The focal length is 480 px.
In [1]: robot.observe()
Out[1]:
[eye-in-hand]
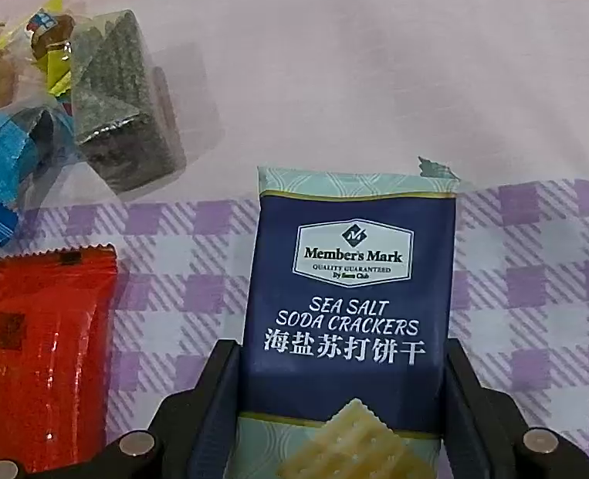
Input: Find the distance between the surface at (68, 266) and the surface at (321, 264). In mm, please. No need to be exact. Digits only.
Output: 89
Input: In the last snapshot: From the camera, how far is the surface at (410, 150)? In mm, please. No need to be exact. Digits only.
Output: 161
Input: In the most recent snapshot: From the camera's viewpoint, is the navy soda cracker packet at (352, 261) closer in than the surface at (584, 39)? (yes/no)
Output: Yes.
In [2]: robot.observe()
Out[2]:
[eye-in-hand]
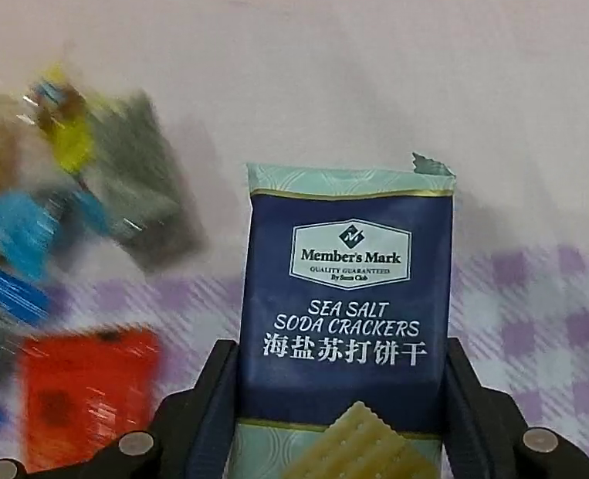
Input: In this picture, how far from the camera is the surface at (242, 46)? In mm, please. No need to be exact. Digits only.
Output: 228
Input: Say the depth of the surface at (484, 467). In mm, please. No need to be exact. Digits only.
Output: 72
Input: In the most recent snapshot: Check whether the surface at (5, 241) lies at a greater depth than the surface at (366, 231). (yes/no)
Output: Yes.
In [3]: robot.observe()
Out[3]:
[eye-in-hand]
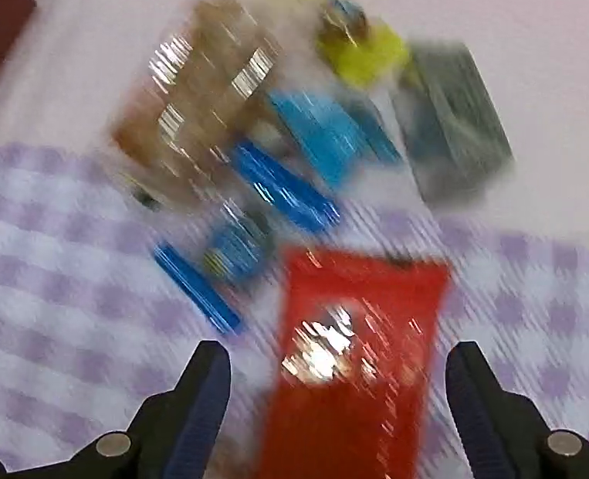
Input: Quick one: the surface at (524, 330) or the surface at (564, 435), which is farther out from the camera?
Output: surface at (524, 330)
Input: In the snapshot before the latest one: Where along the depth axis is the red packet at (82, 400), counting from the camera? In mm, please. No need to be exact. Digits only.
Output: 151
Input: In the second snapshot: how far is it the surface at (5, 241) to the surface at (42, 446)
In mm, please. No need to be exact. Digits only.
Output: 79
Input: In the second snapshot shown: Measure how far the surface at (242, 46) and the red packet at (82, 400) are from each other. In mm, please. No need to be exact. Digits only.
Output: 179
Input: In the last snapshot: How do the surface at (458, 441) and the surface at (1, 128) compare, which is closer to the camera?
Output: surface at (458, 441)
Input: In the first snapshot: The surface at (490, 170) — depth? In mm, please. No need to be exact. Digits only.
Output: 154
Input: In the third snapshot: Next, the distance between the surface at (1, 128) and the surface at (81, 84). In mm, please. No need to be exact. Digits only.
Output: 49
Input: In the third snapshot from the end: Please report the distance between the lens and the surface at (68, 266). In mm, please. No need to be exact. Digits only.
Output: 150
